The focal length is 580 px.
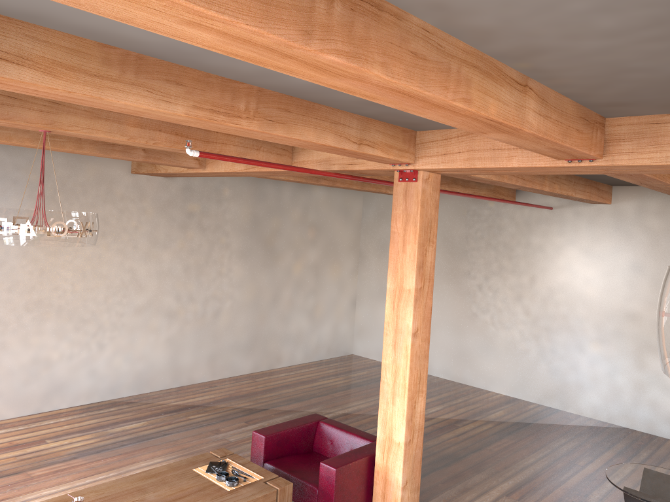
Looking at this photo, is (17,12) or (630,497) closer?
(17,12)

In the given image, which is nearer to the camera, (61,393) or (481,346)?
(61,393)

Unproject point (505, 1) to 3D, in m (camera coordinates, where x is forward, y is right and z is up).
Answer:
(1.97, 0.58, 0.76)

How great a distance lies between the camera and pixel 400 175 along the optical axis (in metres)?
4.96

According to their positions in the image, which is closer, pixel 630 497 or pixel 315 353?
pixel 630 497

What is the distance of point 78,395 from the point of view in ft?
24.7

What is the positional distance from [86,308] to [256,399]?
2.65 metres

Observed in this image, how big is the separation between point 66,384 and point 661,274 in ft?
26.3

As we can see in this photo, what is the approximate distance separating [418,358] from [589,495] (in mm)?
2676

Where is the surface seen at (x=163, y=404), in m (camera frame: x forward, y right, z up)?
(7.79, -2.31, -2.43)

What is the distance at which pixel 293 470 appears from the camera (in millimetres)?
5153

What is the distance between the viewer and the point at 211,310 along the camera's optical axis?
899cm

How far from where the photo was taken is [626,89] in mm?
3006

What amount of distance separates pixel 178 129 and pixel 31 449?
393cm

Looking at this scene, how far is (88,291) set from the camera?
7.55 m

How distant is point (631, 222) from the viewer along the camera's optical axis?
8.18 meters

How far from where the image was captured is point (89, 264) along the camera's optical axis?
7548mm

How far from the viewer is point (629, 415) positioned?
809cm

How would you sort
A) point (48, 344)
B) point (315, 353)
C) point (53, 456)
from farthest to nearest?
point (315, 353)
point (48, 344)
point (53, 456)

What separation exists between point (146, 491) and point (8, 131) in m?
3.32

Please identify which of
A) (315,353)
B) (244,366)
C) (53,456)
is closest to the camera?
(53,456)

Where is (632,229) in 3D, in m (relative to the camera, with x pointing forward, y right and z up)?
(8.17, 4.19, -0.07)

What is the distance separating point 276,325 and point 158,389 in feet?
7.64
